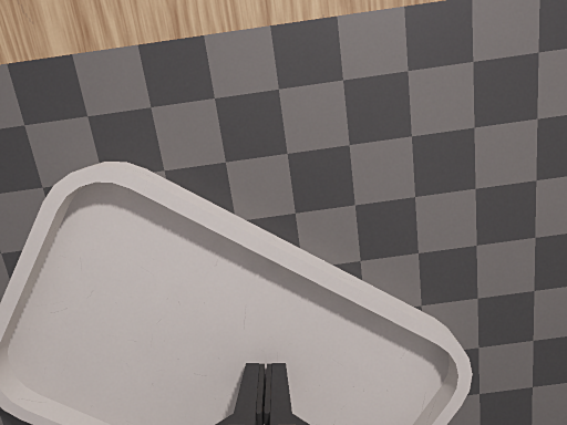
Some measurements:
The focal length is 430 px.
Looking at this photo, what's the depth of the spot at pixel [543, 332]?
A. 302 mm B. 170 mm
B

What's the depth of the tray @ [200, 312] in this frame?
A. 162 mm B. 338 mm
A

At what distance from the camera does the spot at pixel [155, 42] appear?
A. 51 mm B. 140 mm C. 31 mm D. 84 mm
B

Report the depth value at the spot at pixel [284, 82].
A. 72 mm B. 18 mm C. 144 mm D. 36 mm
C

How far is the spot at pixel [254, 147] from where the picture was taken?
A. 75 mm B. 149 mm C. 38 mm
B

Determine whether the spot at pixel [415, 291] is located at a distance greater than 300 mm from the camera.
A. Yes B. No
B

